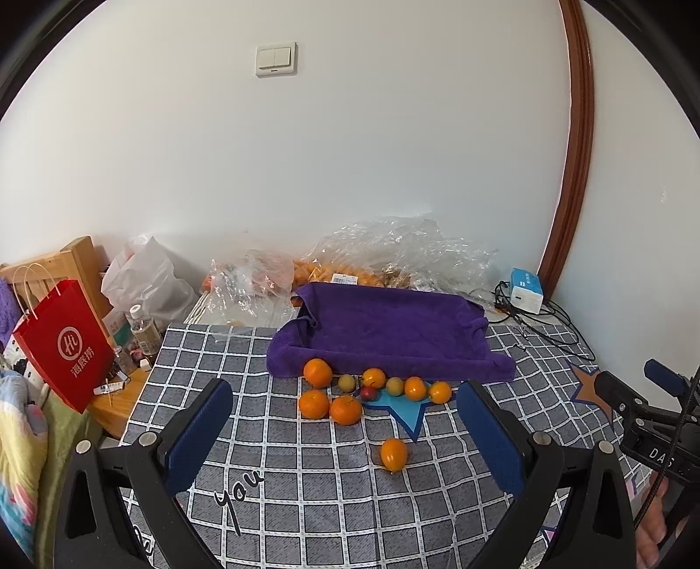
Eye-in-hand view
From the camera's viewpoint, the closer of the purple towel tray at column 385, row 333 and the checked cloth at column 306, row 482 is the checked cloth.
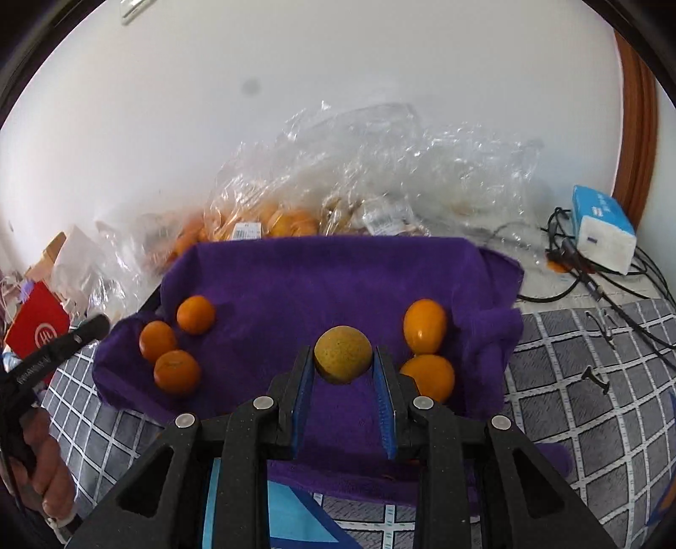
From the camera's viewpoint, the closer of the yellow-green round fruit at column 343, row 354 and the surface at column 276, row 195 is the yellow-green round fruit at column 343, row 354.
